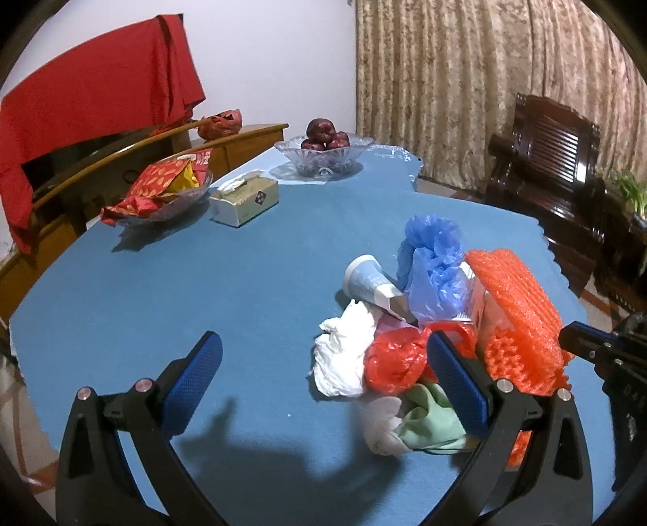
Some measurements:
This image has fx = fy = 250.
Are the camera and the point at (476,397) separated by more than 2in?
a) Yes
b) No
a
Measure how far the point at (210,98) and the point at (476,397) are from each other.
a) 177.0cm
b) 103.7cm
a
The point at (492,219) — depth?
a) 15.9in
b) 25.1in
a
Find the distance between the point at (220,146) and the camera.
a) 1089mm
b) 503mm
a
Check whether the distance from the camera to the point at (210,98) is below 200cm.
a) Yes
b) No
a
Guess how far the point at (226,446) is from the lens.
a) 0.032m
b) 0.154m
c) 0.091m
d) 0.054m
b
